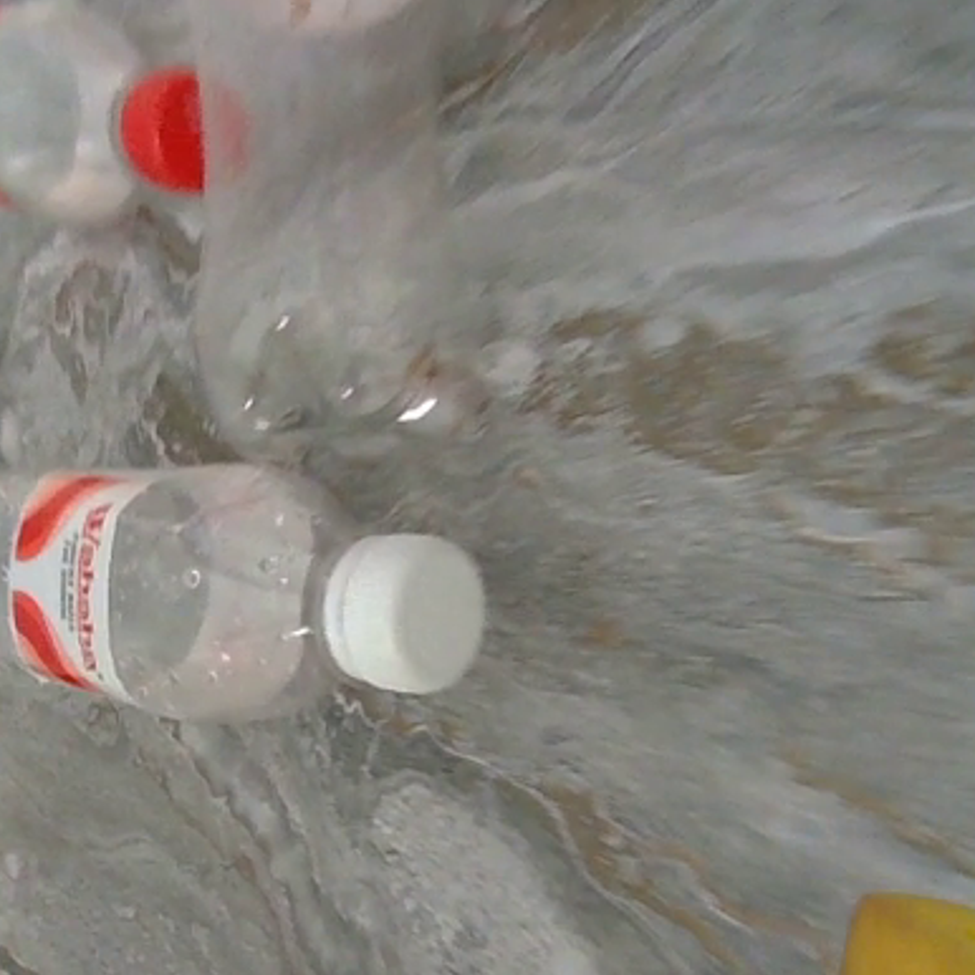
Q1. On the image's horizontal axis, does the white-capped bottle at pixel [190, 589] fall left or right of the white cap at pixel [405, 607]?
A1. Left

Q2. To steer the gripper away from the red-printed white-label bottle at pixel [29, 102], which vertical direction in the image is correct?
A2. Down

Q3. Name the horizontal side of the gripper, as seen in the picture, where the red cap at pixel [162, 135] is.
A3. Left

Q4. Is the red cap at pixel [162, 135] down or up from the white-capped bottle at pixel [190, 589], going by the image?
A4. Up

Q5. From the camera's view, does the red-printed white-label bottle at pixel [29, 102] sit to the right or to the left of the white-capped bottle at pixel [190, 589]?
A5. Left

